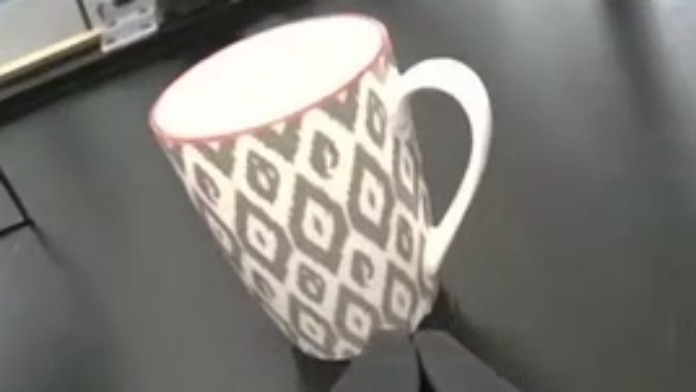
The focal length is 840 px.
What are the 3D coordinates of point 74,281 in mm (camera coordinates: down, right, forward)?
(44, -140, 425)

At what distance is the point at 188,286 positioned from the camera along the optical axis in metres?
0.386

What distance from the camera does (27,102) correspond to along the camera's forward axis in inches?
27.57

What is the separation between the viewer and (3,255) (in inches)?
18.88

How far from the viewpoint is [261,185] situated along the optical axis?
258mm

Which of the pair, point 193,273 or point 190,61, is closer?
point 193,273

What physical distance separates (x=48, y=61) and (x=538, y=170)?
20.52 inches

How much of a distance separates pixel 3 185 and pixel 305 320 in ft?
1.153

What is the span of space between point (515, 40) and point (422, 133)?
9.9cm

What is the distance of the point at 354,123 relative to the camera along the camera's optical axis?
0.258 metres

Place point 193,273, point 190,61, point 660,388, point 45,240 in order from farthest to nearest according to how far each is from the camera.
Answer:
point 190,61
point 45,240
point 193,273
point 660,388

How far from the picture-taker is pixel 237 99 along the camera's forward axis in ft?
0.882

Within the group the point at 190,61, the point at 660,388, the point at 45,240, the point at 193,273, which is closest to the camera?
the point at 660,388

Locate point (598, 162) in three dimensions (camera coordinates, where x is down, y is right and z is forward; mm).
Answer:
(-14, 105, 357)

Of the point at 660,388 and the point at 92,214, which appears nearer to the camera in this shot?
the point at 660,388

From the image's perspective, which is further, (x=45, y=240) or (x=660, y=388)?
(x=45, y=240)

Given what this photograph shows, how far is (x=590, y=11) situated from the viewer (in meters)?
0.486

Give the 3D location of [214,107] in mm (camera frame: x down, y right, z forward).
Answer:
(-28, -43, 271)

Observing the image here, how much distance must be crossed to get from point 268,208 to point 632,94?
21.0 cm

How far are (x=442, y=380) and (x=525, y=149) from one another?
1.009 feet

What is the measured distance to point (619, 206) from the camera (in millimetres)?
326

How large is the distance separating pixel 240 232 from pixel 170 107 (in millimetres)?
50

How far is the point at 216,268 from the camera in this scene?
39.0 cm
